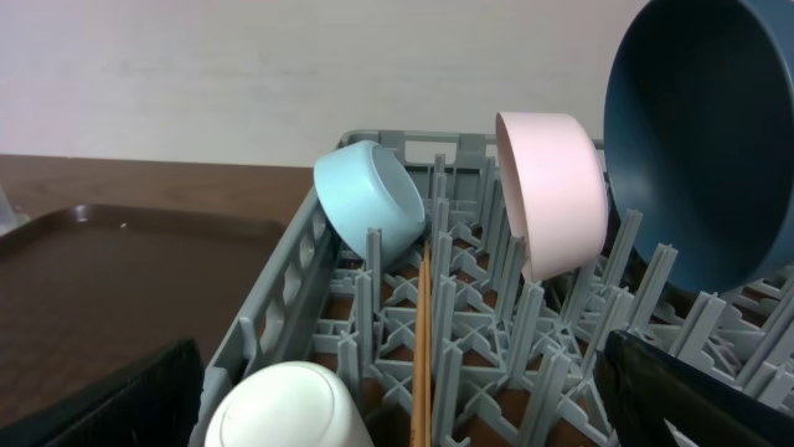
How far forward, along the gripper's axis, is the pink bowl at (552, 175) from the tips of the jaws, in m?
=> 0.146
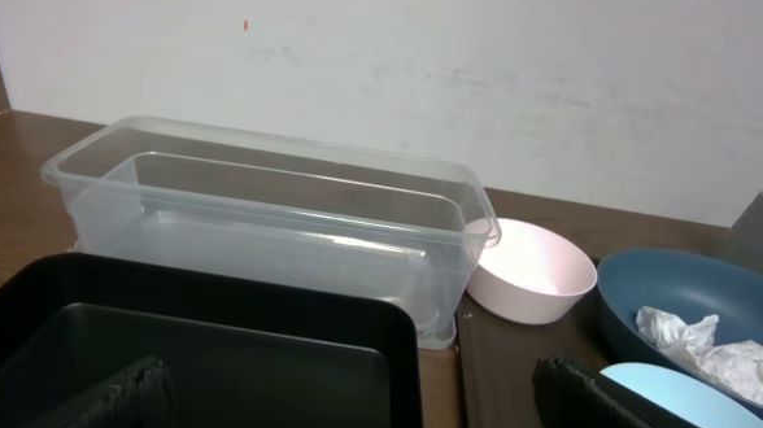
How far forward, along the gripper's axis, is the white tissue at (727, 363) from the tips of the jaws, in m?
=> 0.150
